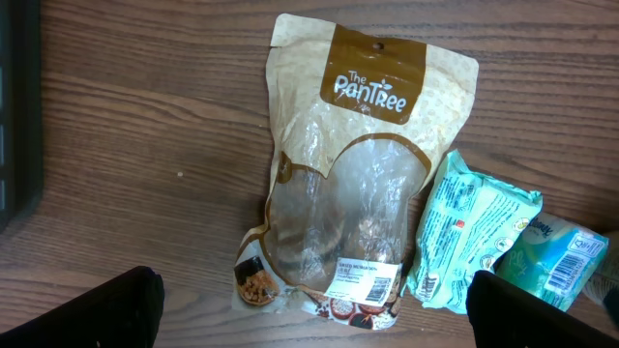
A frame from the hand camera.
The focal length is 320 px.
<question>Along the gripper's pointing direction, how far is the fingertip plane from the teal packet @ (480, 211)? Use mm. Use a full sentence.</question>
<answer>The forward offset of the teal packet @ (480, 211) from the gripper's fingertips along the approach axis is 120 millimeters.</answer>
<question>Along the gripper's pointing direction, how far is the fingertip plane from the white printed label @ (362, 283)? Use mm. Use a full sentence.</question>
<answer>The forward offset of the white printed label @ (362, 283) from the gripper's fingertips along the approach axis is 101 millimeters.</answer>
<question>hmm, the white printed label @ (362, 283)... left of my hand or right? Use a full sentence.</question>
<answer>From the hand's current position, the white printed label @ (362, 283) is to the right.</answer>
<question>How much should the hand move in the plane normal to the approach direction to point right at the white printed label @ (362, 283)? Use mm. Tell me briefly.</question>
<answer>Go 38 millimeters right and 101 millimeters down.</answer>
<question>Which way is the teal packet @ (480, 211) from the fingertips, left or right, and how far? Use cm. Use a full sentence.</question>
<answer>The lateral move that lines the hand up with the teal packet @ (480, 211) is 12.2 centimeters right.</answer>
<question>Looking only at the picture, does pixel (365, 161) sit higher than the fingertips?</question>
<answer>Yes.</answer>
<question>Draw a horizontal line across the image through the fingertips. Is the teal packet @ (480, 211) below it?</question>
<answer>No.</answer>
